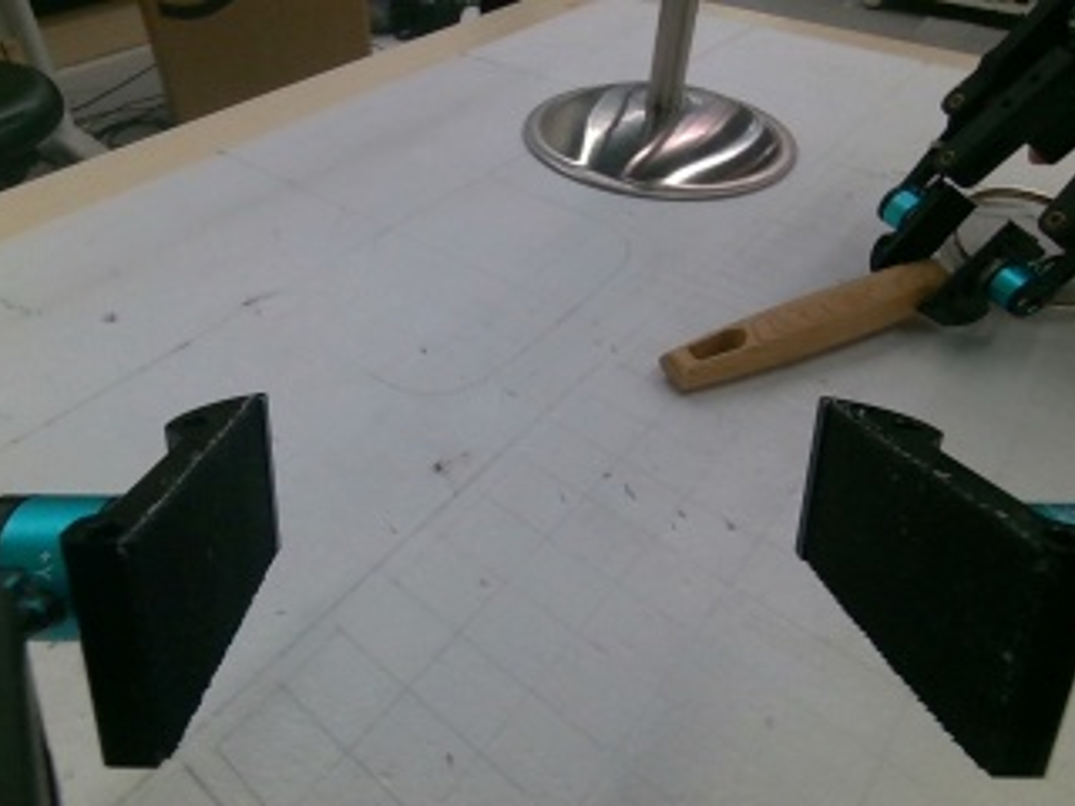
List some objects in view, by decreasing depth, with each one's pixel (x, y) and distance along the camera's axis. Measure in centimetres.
- cardboard box: [213, 55]; 147.1 cm
- silver metal stand: [663, 136]; 39.1 cm

